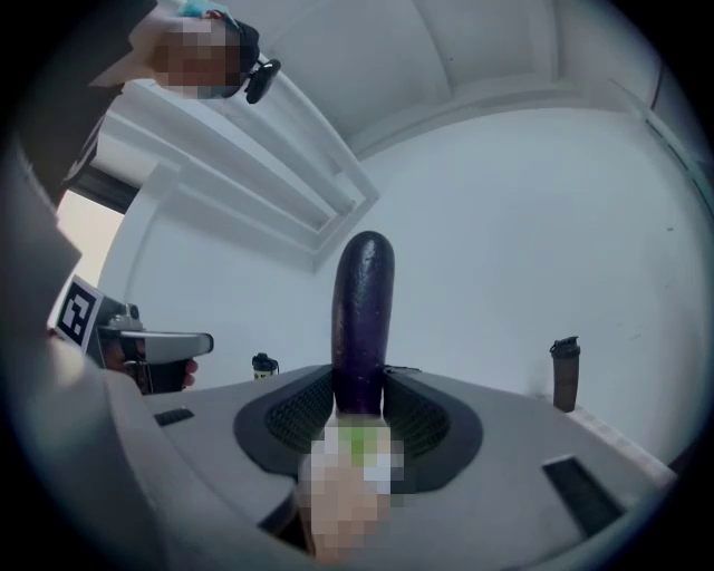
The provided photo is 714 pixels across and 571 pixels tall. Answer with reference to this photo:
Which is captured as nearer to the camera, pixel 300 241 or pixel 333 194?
pixel 333 194

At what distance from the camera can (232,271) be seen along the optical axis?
730 mm

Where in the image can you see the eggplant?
(364, 318)

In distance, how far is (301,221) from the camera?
3.996 feet

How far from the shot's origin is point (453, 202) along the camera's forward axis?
0.785 meters

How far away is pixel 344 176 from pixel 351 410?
1.642 meters

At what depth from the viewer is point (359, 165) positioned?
841 millimetres

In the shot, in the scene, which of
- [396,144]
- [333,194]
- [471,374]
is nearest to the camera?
[471,374]

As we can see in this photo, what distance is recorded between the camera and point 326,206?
1254mm

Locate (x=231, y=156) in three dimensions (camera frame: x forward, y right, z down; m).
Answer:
(0.672, -0.701, -0.697)

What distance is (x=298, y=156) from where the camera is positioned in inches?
28.76

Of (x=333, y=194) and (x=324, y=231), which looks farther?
(x=324, y=231)

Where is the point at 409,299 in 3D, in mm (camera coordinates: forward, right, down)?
(794, 252, 83)

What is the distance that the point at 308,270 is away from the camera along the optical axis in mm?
1202

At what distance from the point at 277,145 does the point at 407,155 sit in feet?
2.942

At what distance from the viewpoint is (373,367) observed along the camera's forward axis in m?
0.099

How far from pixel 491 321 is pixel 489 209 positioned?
0.546m

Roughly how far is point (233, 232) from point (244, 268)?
202 millimetres
